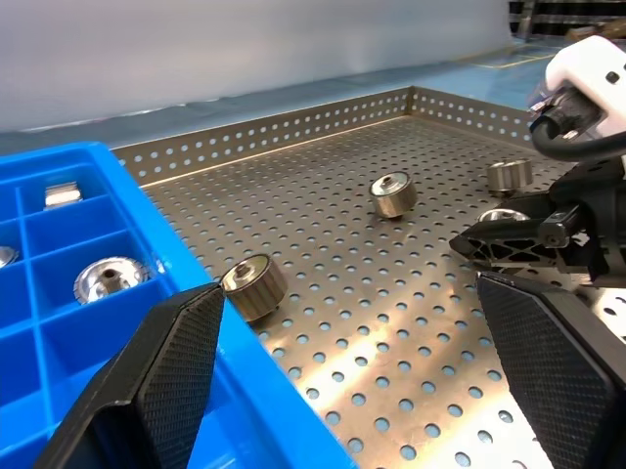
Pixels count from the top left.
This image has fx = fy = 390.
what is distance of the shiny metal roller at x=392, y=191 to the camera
The estimated depth of the shiny metal roller at x=392, y=191 from the camera is 31.1 cm.

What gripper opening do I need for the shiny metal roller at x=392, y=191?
A gripper closing on the shiny metal roller at x=392, y=191 needs an opening of about 3.5 cm.

